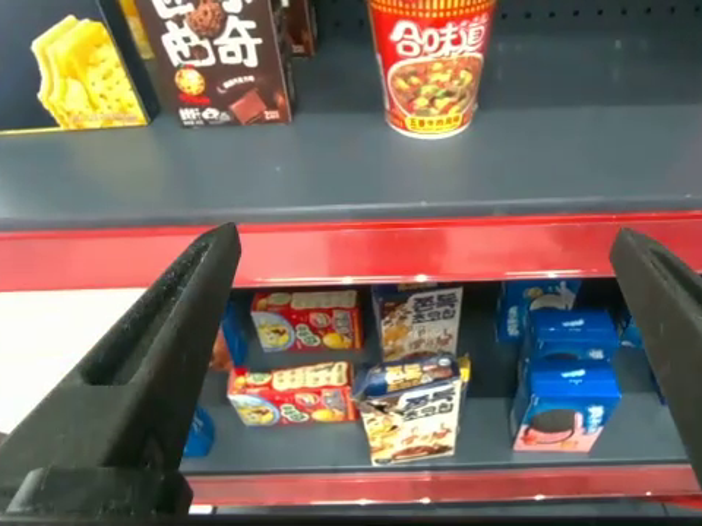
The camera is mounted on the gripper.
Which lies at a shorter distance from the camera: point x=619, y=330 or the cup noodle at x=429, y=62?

It looks like the cup noodle at x=429, y=62 is nearer.

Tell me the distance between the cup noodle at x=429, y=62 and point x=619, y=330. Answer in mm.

About 549 mm, straight-line.

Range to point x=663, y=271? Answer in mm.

Looks like 101 mm.

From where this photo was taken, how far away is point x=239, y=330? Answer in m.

The depth is 0.702 m.

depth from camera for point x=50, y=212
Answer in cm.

It's about 32.1 cm away.

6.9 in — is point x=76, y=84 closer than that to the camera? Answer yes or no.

No.

